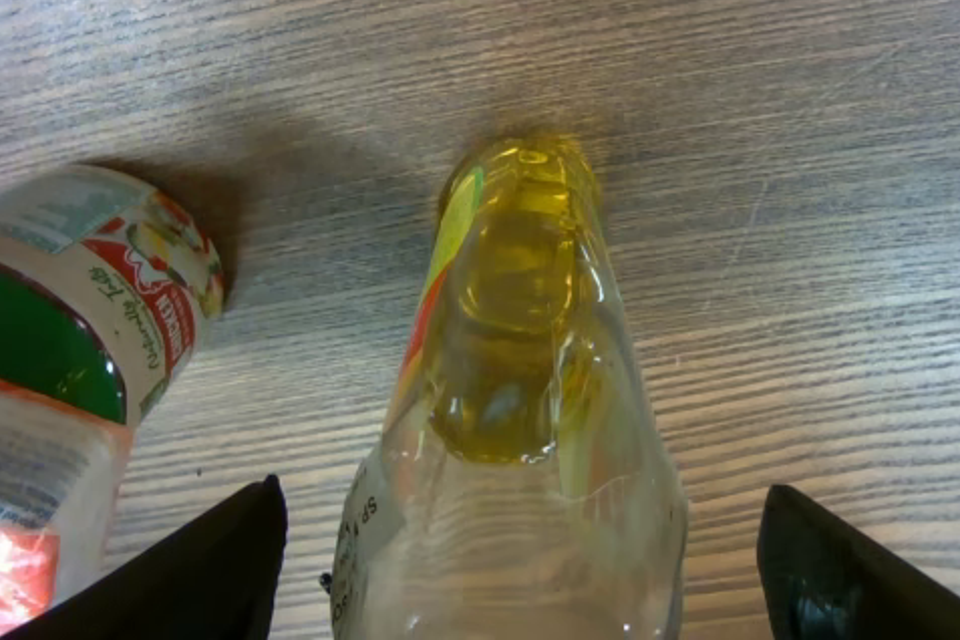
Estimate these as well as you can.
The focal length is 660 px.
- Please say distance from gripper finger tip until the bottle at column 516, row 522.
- Approximately 0.8 in.
